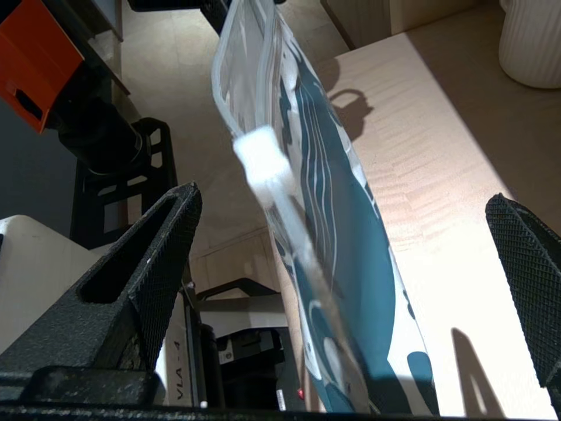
<question>depth of the point at (420, 171)
In inches, please.</question>
<answer>13.0</answer>
<question>Which is farther away in this picture, the point at (483, 342) or the point at (204, 178)?</question>
<answer>point at (204, 178)</answer>
<question>Depth to the point at (467, 69), please. In inches, please.</question>
<answer>14.9</answer>
<question>Using depth, how far is the point at (420, 171) from the point at (278, 332) in inches?</question>
<answer>24.8</answer>
<question>From where the camera stands, is the point at (278, 332) or the point at (474, 122) closer?</question>
<answer>point at (474, 122)</answer>
<question>what depth is the point at (214, 277) at
In inches, please.</question>
<answer>47.2</answer>
